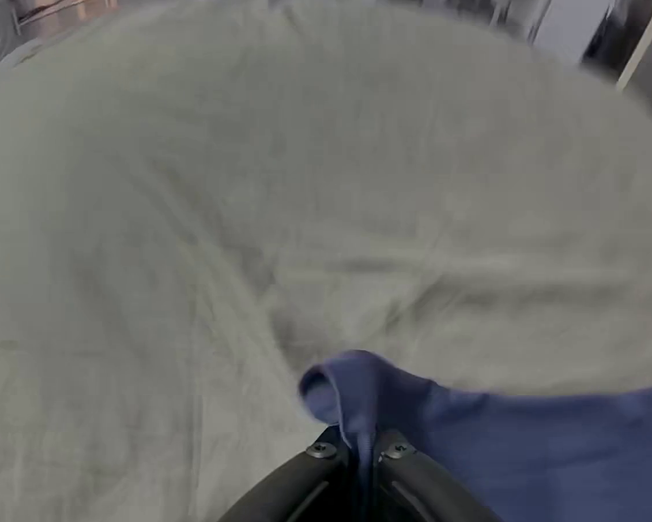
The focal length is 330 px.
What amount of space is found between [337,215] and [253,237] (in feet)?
0.185

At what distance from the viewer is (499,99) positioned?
365 mm

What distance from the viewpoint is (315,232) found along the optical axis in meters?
0.203

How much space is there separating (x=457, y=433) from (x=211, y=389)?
122mm

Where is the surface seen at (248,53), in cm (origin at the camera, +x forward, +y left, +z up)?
(34.8, 10.0, 25.4)

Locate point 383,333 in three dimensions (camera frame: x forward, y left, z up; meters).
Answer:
(0.172, -0.031, -0.039)

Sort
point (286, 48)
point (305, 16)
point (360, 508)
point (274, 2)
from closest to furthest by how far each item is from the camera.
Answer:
point (360, 508) → point (286, 48) → point (305, 16) → point (274, 2)

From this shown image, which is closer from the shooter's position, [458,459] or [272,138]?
[458,459]

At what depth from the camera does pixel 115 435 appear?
12.4cm

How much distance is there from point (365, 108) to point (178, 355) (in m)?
0.263

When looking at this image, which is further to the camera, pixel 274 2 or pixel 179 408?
pixel 274 2

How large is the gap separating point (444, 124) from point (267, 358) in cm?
27.5

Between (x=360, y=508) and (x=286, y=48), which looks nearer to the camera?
(x=360, y=508)

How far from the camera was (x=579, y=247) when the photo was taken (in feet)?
0.768

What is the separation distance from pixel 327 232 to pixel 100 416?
0.166m

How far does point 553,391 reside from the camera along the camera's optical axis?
161mm

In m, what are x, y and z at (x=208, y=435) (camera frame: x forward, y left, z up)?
(0.133, 0.056, -0.079)

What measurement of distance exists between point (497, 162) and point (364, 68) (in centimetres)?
19.4

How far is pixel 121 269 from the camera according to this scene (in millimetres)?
174

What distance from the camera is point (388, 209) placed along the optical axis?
0.222 metres

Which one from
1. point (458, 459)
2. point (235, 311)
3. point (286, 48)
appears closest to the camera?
point (458, 459)

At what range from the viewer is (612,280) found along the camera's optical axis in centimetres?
22.1

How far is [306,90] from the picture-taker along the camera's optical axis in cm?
30.1
